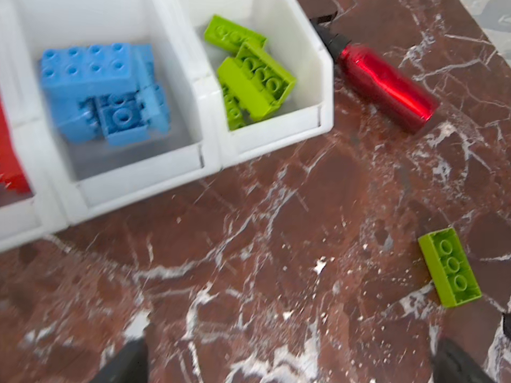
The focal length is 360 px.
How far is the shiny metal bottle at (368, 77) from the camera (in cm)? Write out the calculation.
True span ≈ 4.4 cm
Endpoints: (358, 92), (383, 59)
Span in the image = √((383 − 358)² + (92 − 59)²) = 41 px
Distance = focal length × true span / span in the image = 360 × 4.4 / 41 = 38.6 cm
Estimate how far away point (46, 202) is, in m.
0.252
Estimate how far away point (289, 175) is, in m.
0.363
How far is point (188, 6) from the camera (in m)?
0.376
